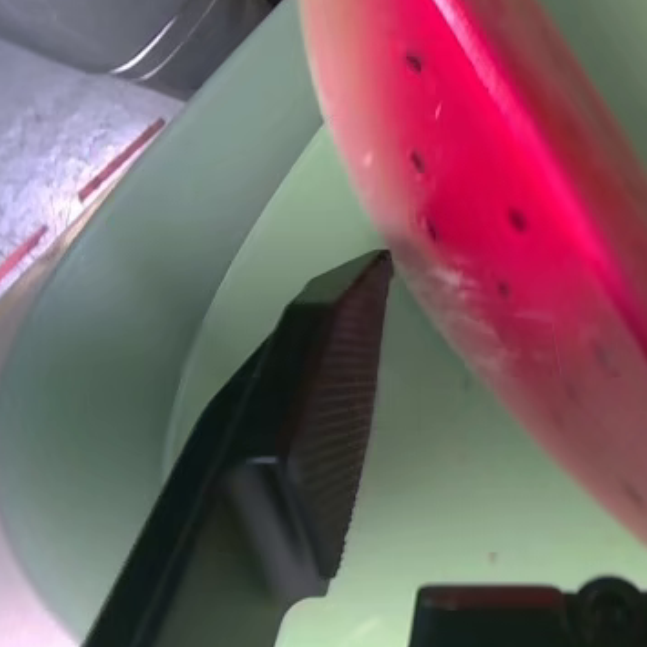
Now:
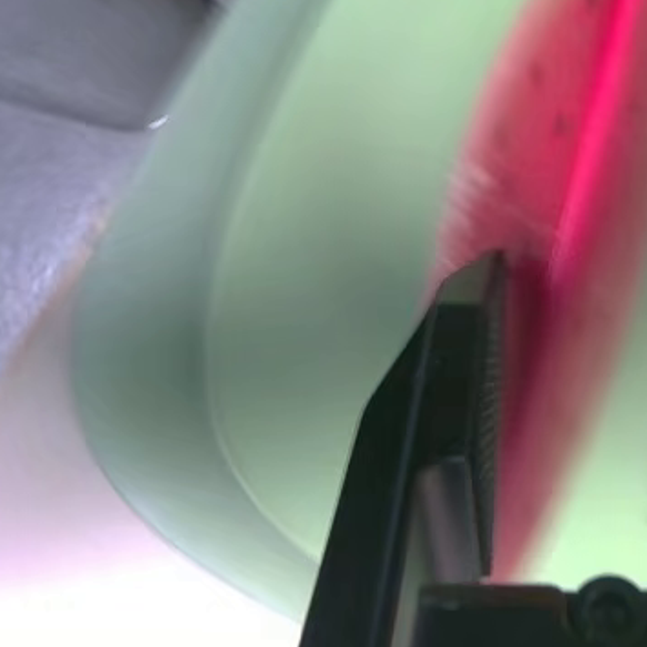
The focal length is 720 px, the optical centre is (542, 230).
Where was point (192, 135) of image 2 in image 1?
[183, 139]
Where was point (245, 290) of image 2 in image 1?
[213, 337]
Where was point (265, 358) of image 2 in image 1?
hidden
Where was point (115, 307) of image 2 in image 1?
[46, 329]
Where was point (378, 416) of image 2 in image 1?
on the gripper
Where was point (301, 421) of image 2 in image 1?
hidden
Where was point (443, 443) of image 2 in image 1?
on the gripper
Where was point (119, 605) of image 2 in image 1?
out of view
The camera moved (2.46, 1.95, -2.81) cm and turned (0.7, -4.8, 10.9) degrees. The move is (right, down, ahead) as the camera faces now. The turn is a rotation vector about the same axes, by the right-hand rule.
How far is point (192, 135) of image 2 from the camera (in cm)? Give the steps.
Match in image 1: (183, 139)
Lens distortion: small
Without the rotation = (183, 139) rotated by (-0.7, 4.8, -10.9) degrees = (246, 212)
Disparity in y = 212 - 135 = 77 px
Pixels from centre = 212 - 230 = -18 px
Depth = (focal length * move down - pixels from centre * move ahead) / disparity = (720 * 1.95 - (-18) * (-2.81)) / 77 = (1404 - 50.58) / 77 = 1353.42 / 77 = 17.6 cm
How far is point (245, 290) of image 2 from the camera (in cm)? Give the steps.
Match in image 1: (213, 337)
Lens distortion: small
Without the rotation = (213, 337) rotated by (-0.7, 4.8, -10.9) degrees = (308, 395)
Disparity in y = 395 - 290 = 105 px
Pixels from centre = 395 - 230 = 165 px
Depth = (focal length * move down - pixels from centre * move ahead) / disparity = (720 * 1.95 - 165 * (-2.81)) / 105 = (1404 - (-463.65)) / 105 = 1867.65 / 105 = 17.8 cm
